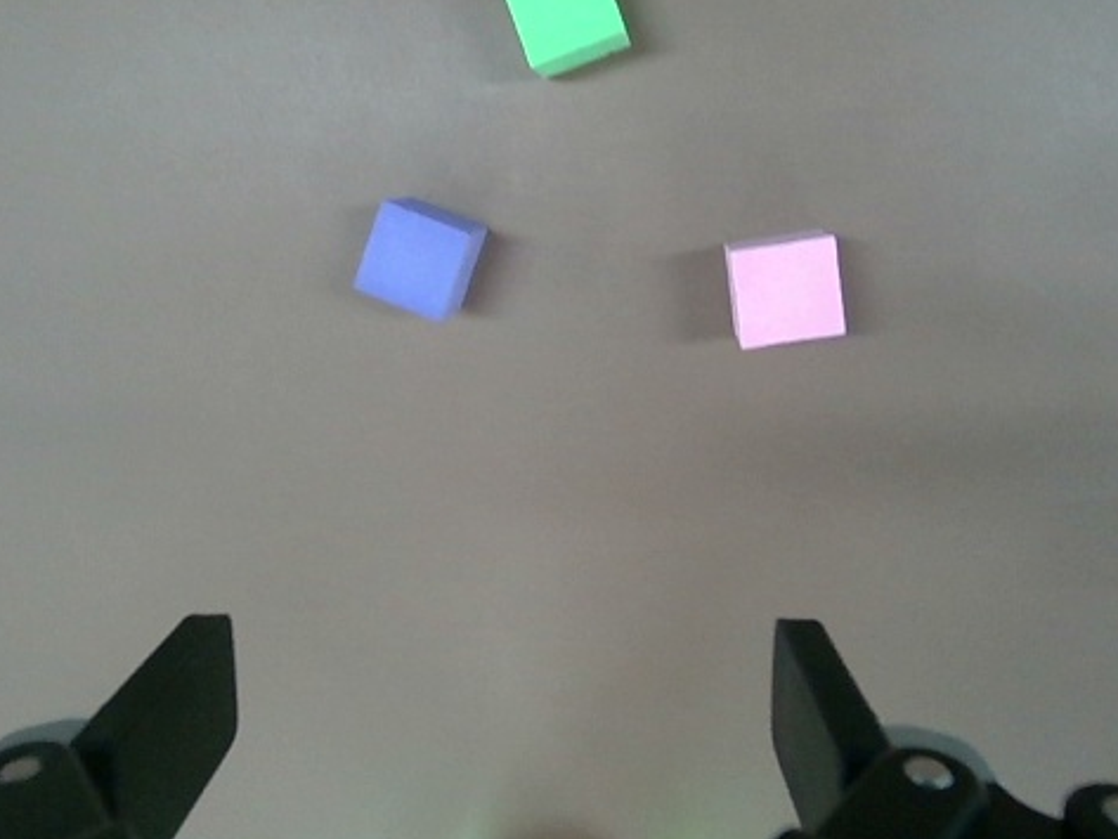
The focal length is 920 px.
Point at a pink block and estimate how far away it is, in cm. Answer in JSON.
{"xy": [785, 280], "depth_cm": 54.7}
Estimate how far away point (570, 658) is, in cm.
67.2
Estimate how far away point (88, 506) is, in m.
0.695
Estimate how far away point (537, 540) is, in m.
0.659
